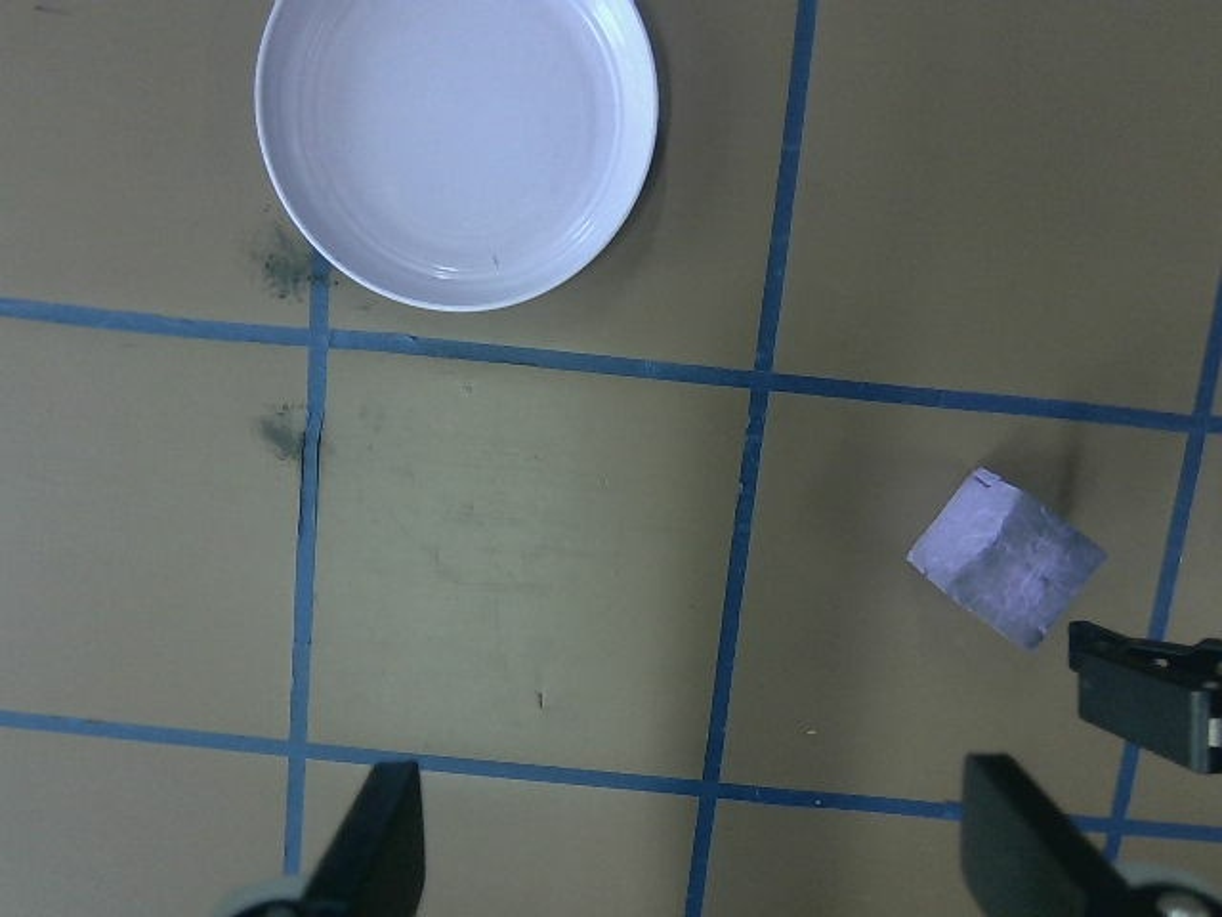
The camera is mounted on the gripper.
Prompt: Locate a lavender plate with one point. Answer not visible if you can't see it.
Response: (459, 149)

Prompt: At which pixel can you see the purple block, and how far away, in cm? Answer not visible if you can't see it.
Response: (1005, 554), 43.1 cm

